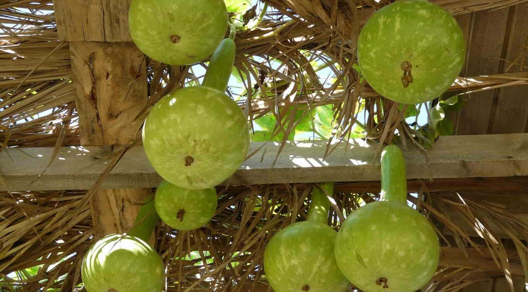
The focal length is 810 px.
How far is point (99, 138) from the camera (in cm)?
166.7
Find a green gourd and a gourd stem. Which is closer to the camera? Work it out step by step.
Green gourd: pixel (198, 129), depth ≈ 129.8 cm
Gourd stem: pixel (393, 175), depth ≈ 157.9 cm
Comparison: 129.8 < 157.9
Answer: green gourd
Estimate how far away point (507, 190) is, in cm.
190.7
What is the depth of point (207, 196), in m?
1.60
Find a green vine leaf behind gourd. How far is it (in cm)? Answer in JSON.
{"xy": [441, 120], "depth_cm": 182.8}
